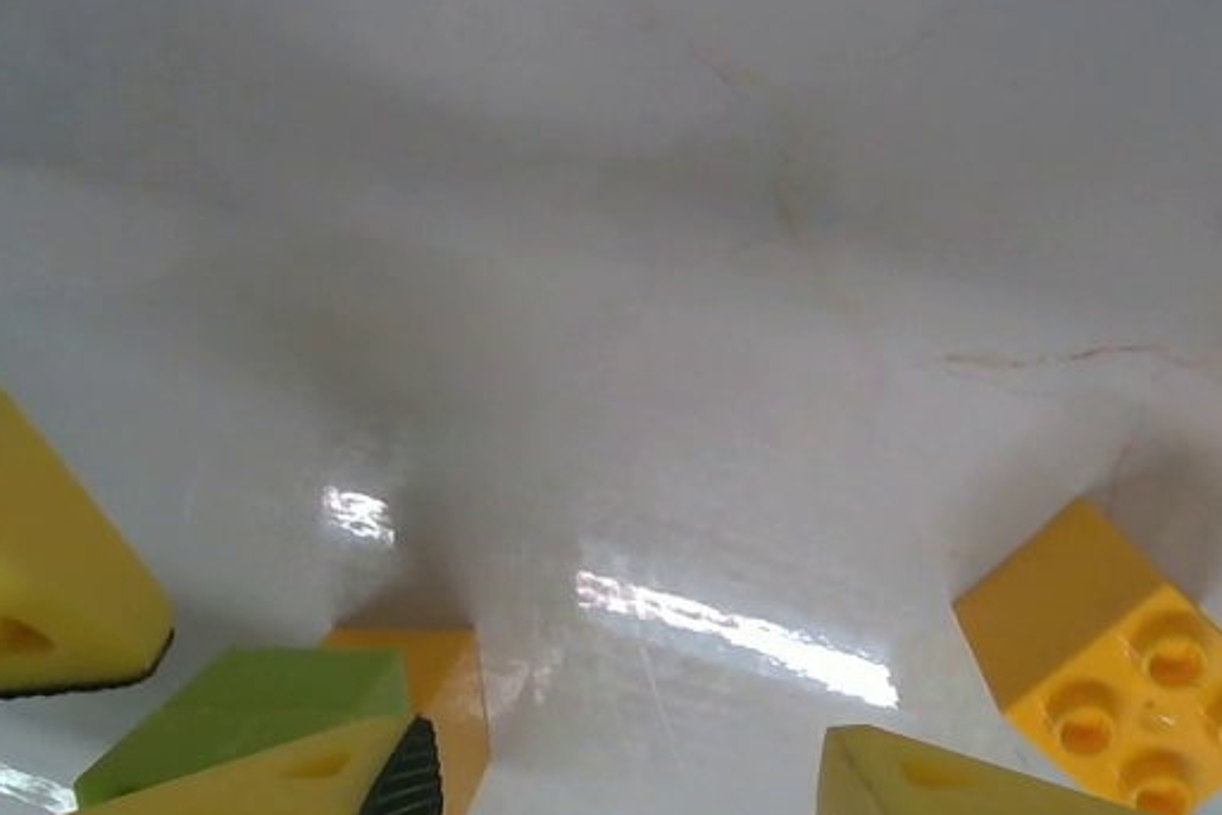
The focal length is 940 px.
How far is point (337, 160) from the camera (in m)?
0.172
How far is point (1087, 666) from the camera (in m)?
0.138
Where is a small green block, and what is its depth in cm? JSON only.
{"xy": [265, 697], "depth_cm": 14.1}
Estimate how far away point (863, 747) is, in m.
0.083
